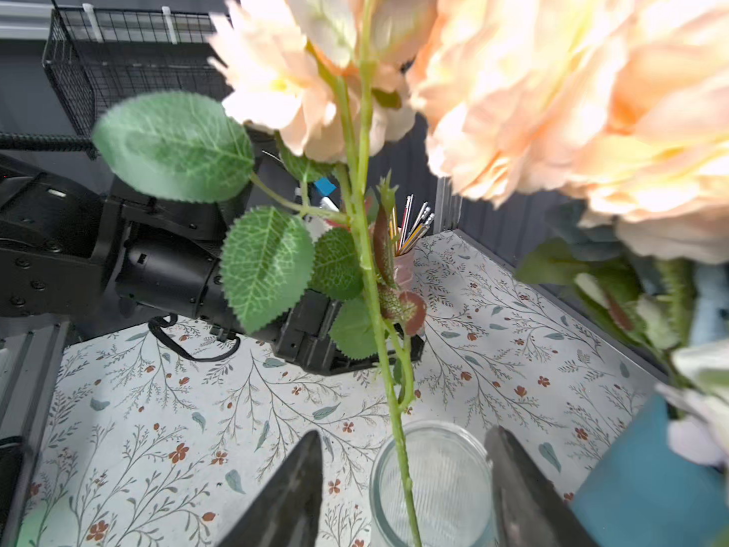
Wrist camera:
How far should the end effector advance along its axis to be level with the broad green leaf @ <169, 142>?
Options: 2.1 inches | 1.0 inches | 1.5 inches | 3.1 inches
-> 2.1 inches
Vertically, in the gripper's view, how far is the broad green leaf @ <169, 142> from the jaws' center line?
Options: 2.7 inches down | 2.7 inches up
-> 2.7 inches up
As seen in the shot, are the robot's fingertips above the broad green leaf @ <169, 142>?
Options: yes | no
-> no
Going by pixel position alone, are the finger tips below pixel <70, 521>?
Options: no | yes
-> no
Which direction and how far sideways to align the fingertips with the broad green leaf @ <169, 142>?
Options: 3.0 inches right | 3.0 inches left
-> 3.0 inches left
